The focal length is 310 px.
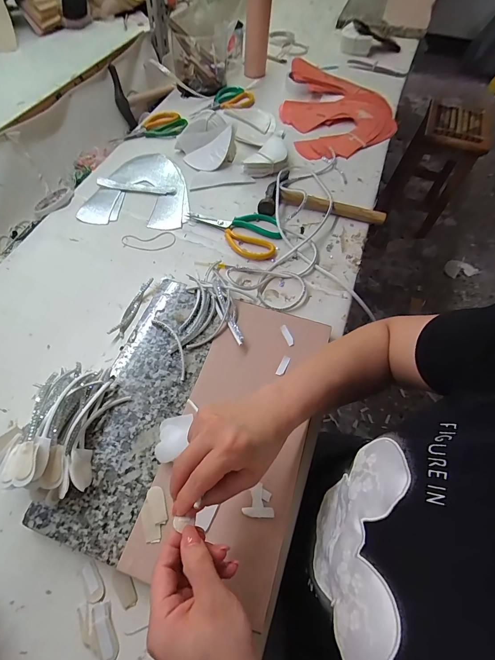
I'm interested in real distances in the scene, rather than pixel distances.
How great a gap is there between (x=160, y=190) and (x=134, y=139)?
204mm

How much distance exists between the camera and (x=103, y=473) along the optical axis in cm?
34.3

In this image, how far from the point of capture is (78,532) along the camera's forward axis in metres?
0.31

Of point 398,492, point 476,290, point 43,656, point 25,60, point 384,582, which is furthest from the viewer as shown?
point 476,290

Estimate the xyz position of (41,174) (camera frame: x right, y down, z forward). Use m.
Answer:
(-0.452, -0.336, 0.667)

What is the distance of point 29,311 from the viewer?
1.578 feet

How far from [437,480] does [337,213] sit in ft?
1.84

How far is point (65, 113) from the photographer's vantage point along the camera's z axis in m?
0.71

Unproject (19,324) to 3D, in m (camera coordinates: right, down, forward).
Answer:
(-0.366, -0.007, 0.469)

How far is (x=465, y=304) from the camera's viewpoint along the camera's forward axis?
158.0cm

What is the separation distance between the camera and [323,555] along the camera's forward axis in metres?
0.29

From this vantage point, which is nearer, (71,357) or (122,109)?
(71,357)

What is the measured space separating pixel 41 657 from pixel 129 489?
0.17m

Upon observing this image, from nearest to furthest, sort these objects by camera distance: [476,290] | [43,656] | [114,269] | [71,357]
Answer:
[43,656] → [71,357] → [114,269] → [476,290]

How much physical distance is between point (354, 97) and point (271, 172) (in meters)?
0.42

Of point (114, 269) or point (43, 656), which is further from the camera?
point (114, 269)

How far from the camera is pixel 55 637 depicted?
0.28m

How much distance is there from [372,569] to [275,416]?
0.416 feet

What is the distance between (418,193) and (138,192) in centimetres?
198.5

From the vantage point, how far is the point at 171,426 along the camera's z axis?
1.204ft

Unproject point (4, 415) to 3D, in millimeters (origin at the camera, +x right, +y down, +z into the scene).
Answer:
(-336, 119, 393)

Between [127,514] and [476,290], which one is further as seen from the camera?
[476,290]

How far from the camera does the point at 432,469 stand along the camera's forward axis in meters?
0.22
